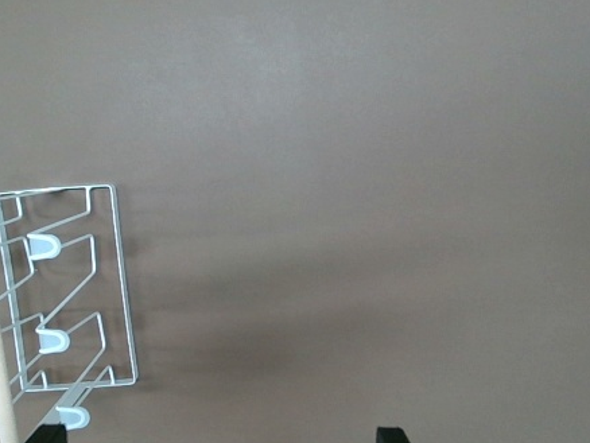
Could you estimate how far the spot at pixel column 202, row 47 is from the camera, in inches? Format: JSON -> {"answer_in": 21.2}
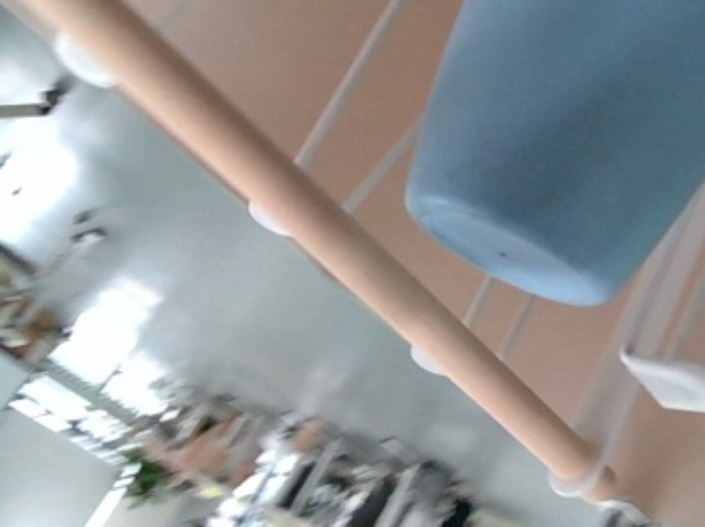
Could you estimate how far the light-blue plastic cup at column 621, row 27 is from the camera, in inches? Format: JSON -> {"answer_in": 6.3}
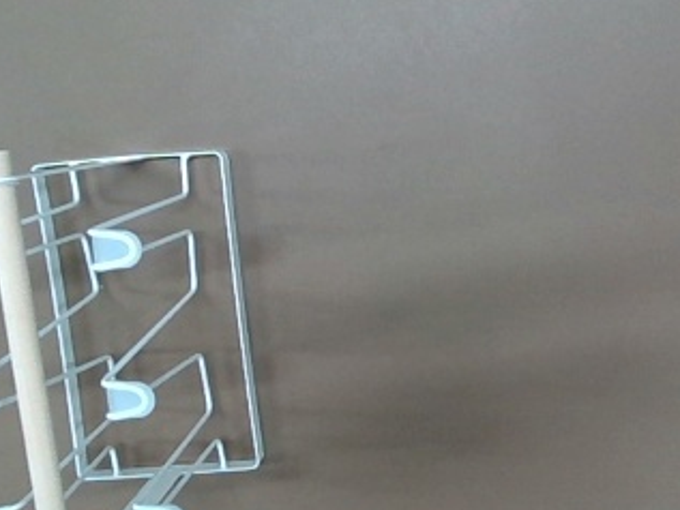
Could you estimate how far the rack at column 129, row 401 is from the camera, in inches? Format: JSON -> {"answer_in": 17.7}
